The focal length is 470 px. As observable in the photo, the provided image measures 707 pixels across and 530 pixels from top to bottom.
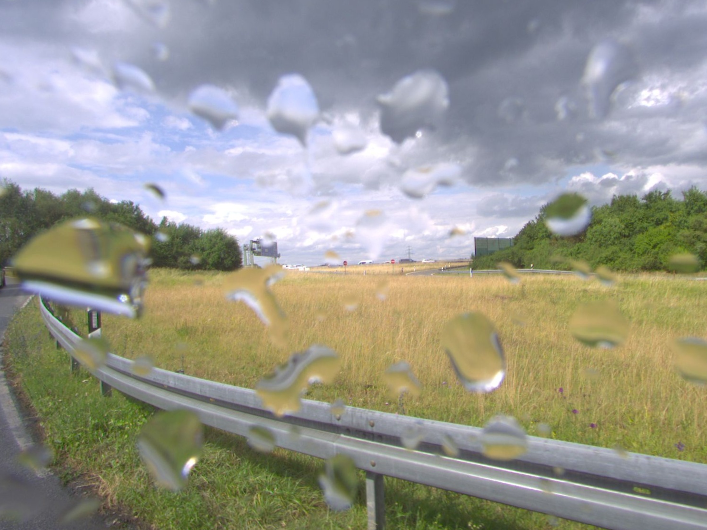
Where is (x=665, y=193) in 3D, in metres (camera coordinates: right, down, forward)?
(38.82, -8.57, 56.19)

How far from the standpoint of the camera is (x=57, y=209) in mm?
66127

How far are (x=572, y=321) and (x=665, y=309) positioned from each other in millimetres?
6196

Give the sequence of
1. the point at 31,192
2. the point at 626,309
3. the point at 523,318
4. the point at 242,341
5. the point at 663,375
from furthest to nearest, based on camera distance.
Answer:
the point at 31,192 > the point at 626,309 > the point at 523,318 > the point at 242,341 > the point at 663,375

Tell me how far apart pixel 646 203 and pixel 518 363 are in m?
58.9

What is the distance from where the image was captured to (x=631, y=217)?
57.0 meters

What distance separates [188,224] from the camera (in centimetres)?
7716

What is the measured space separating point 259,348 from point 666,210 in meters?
58.6

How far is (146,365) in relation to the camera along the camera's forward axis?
775 cm

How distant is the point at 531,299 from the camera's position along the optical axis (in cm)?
2182

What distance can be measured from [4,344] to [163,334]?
293cm

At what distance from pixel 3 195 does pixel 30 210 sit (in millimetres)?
3421

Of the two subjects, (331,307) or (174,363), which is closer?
(174,363)

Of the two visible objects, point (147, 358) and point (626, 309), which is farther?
point (626, 309)

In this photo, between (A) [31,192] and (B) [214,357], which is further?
(A) [31,192]

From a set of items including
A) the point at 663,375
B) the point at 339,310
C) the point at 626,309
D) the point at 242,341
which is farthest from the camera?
the point at 626,309

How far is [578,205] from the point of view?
64.7 metres

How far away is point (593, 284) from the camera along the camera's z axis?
29.3 m

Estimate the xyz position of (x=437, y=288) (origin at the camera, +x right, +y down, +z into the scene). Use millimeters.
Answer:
(4539, 1230, 24761)

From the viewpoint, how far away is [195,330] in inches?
435

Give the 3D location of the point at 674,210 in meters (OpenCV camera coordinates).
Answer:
(37.01, -6.09, 52.09)

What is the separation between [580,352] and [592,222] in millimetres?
55549

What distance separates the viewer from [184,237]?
75746 mm
